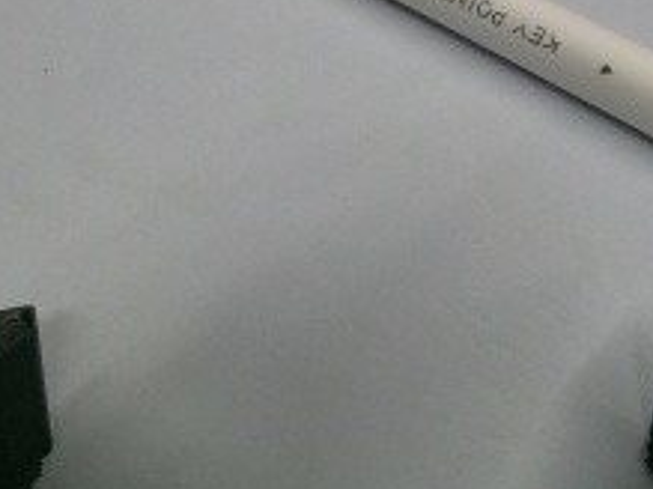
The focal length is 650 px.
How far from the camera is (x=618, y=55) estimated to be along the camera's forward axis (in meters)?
0.123

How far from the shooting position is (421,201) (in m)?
0.120

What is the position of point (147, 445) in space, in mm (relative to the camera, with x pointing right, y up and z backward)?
(-27, -31, -95)

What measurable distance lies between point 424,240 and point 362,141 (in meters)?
0.024

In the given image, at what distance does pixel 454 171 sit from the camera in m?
0.124

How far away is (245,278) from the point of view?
0.362ft

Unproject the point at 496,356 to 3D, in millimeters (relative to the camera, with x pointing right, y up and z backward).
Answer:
(27, -18, -105)

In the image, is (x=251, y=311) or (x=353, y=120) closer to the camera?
(x=251, y=311)

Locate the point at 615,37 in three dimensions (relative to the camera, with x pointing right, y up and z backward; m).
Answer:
(0.053, 0.038, -0.125)

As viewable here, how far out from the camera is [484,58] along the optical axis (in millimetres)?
139

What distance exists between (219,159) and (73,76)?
38 millimetres

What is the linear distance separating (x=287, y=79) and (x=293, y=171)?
0.91 inches

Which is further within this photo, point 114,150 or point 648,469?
point 114,150

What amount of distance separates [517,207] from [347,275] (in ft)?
0.113

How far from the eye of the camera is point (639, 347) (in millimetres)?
107

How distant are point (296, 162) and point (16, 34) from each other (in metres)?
0.069

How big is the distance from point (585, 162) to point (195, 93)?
7.7 cm

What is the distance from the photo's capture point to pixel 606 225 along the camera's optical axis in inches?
4.69

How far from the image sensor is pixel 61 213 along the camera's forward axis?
115 millimetres

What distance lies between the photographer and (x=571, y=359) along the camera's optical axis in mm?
106

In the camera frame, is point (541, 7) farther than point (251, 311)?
Yes
